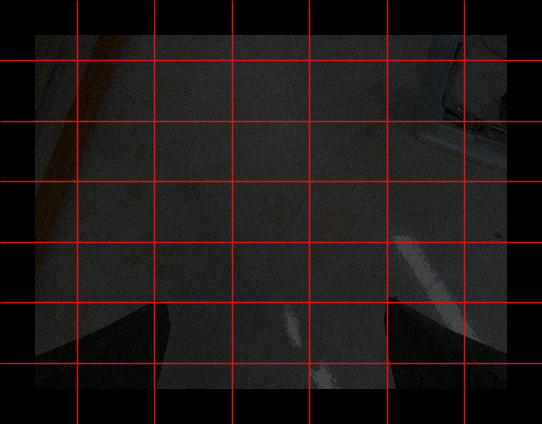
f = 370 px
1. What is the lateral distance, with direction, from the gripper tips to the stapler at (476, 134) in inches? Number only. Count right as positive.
+6.5
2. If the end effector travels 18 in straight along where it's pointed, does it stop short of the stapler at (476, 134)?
No
